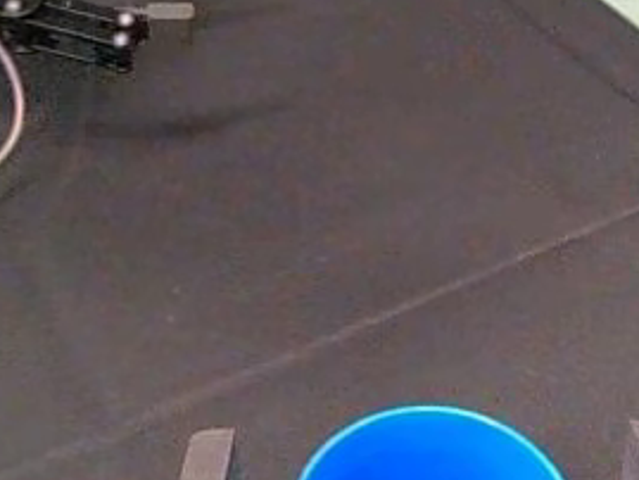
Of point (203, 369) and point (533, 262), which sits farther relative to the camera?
point (533, 262)

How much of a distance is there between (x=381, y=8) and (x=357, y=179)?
14.9 centimetres

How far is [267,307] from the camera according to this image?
1.252ft

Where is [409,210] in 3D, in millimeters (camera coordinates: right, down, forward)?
(41, -14, 419)

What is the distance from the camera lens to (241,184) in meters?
0.435

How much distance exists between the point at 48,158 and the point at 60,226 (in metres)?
0.049

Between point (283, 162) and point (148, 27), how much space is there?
0.326 feet

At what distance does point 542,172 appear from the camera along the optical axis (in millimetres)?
436

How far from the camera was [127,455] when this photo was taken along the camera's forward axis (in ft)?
1.103

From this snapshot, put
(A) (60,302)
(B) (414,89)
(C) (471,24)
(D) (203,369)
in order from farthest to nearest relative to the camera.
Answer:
(C) (471,24) → (B) (414,89) → (A) (60,302) → (D) (203,369)

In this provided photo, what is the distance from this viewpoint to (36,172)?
443 mm

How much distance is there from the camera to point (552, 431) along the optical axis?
13.25 inches

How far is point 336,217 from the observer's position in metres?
0.418

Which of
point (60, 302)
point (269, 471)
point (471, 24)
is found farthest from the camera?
point (471, 24)

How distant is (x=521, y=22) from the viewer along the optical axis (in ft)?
1.723

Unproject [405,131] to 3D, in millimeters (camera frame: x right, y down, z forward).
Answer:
(42, -53, 458)

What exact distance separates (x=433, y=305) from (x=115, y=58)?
161mm

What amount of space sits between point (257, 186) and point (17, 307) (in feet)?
0.384

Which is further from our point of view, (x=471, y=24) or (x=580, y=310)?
(x=471, y=24)

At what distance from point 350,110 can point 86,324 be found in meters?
0.173

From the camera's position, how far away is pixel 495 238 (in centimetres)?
40.6

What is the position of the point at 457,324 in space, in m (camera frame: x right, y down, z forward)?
(0.055, 0.034, 0.373)

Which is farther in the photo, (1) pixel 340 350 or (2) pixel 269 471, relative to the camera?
(1) pixel 340 350
